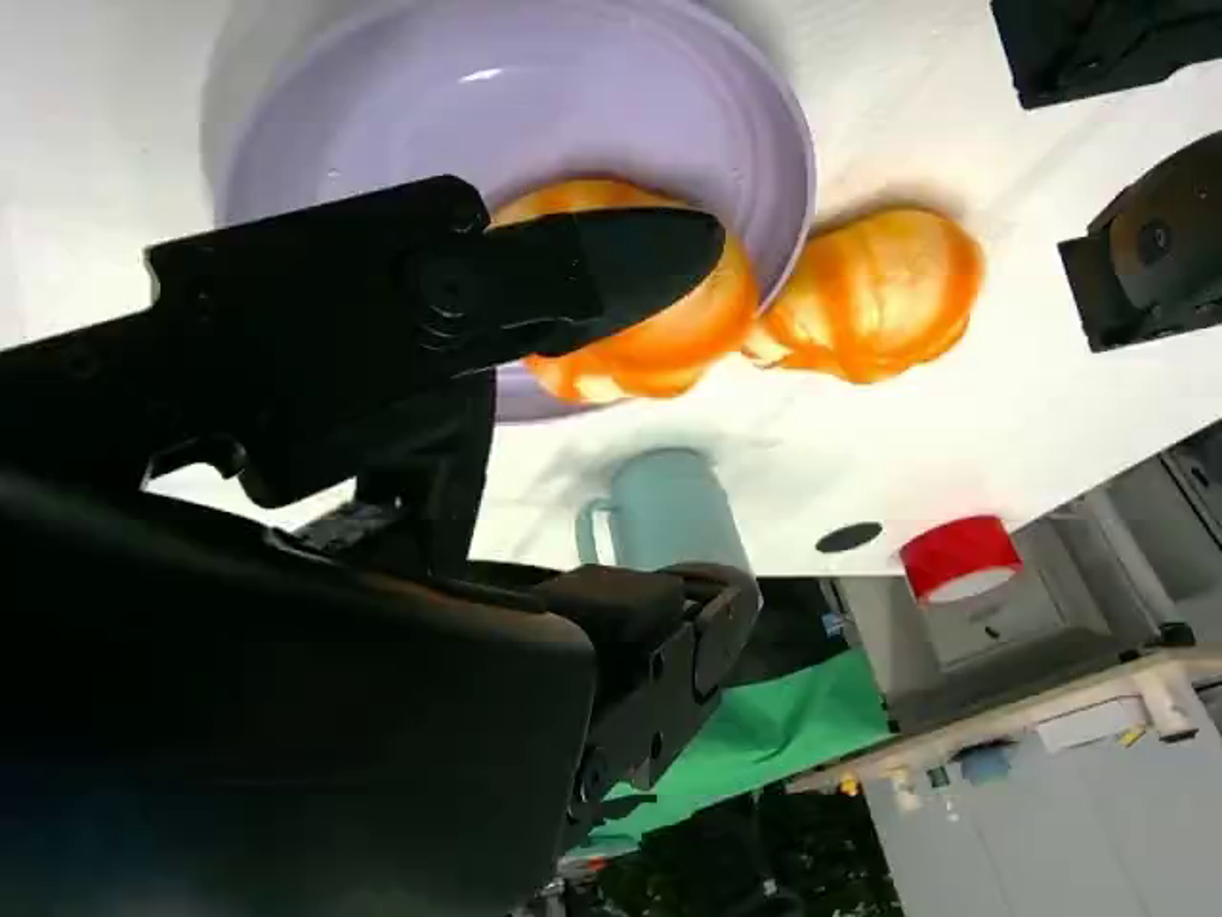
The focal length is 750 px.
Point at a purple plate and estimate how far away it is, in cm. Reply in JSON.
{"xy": [518, 115], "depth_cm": 23.4}
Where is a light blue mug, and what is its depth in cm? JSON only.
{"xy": [659, 526], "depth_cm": 41.7}
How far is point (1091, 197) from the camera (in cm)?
32.0
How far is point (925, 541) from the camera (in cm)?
65.9
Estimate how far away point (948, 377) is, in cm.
43.0
